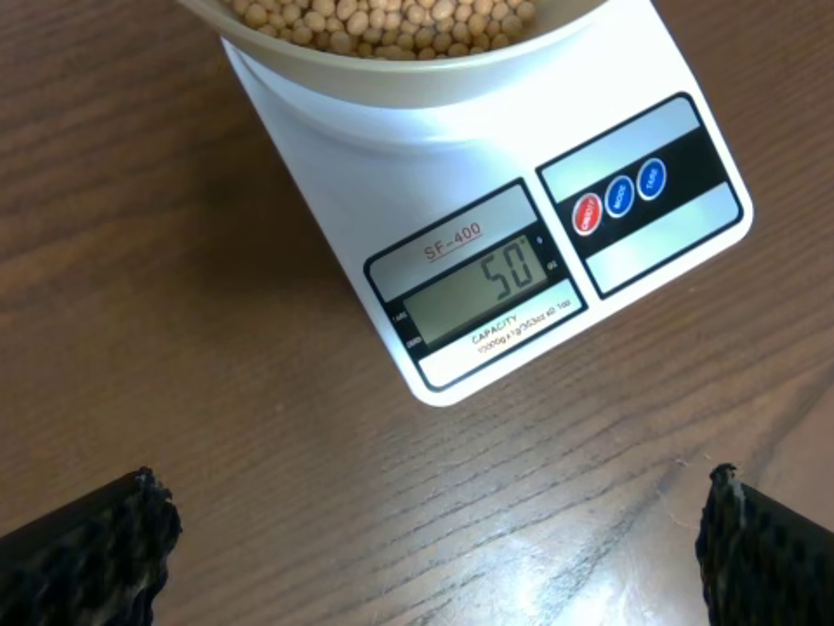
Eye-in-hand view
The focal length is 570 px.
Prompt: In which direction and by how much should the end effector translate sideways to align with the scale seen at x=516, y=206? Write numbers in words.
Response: Right: three centimetres.

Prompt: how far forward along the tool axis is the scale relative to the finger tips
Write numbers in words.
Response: Fourteen centimetres.

